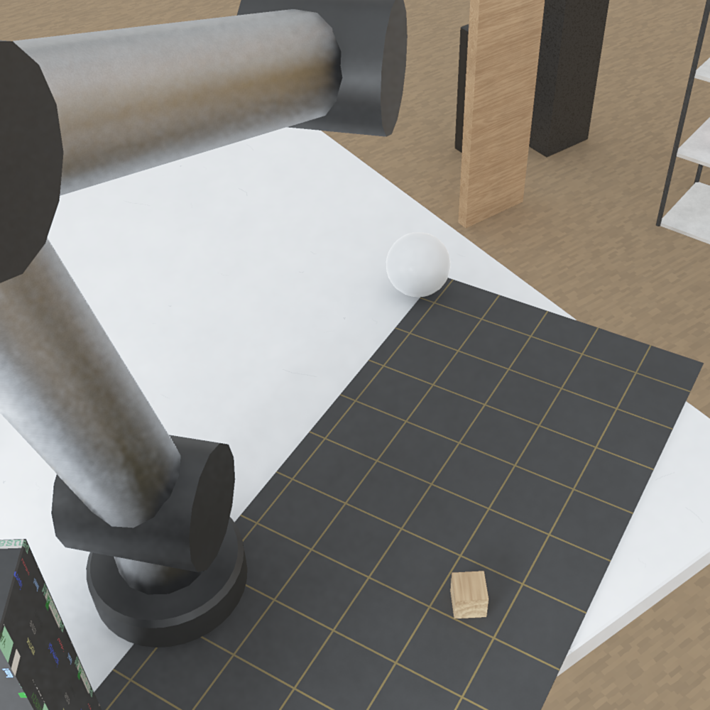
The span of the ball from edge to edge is 65mm.
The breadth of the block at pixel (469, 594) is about 27mm.
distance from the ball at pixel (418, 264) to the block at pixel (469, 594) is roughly 364mm
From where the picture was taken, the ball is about 963mm away.
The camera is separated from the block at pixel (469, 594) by 720mm.
